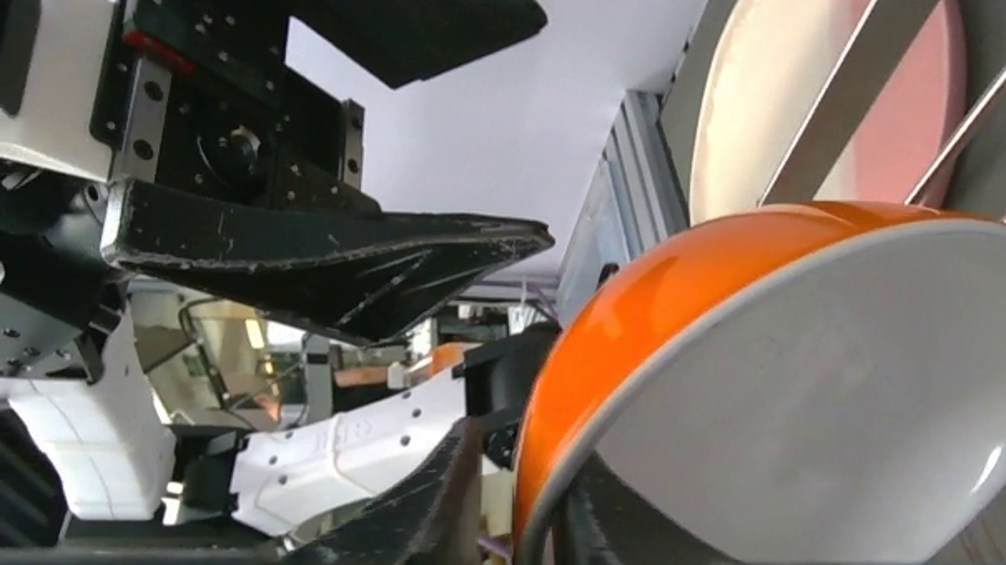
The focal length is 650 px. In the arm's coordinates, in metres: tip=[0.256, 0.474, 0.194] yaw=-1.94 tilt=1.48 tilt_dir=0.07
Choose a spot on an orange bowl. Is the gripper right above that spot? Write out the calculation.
Orange bowl: pixel (818, 379)
Going straight down, the gripper lands at: (664, 432)
Gap right in the image ≈ 0.007 m
Gap up in the image ≈ 0.013 m
Image right, in the arm's axes = (cos(yaw), sin(yaw)) = (cos(-1.94), sin(-1.94)) = (-0.361, -0.933)
Image up, in the arm's axes = (-sin(yaw), cos(yaw)) = (0.933, -0.361)
Move = gap right · image right + gap up · image up = 0.007 · (-0.361, -0.933) + 0.013 · (0.933, -0.361) = (0.010, -0.011) m
Target = tip + move = (0.256, 0.474) + (0.010, -0.011) = (0.266, 0.463) m
Length of the move = √(0.010² + (-0.011)²) = 0.015 m
Lined up (within 0.02 m)? 0.015 < 0.02, so yes
